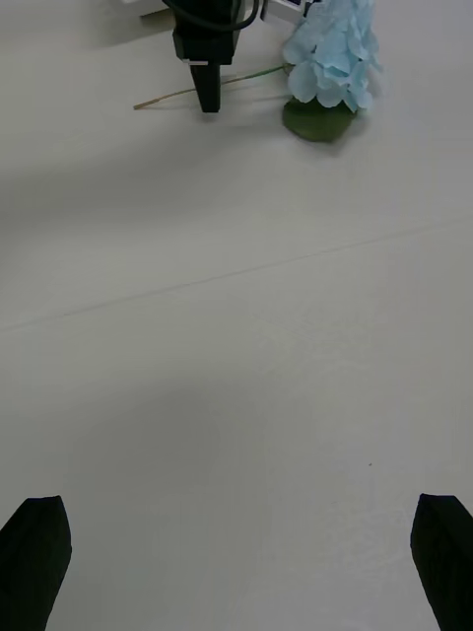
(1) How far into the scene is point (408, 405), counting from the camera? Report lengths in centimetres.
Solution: 33
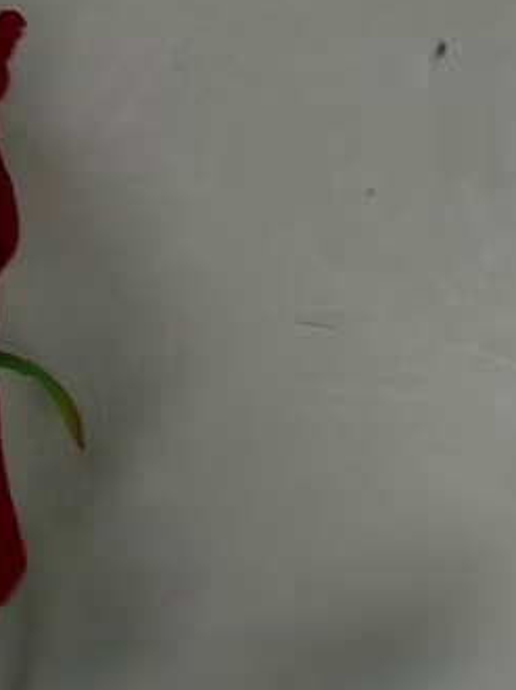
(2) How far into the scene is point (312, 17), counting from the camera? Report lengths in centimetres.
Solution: 12
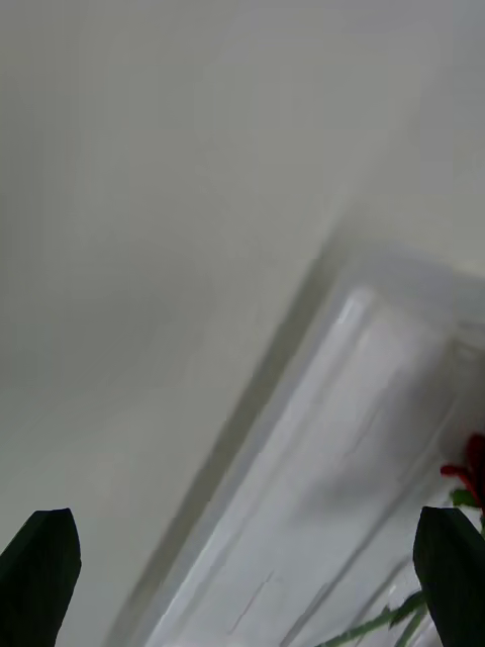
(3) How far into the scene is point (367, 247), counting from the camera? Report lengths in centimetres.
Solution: 23
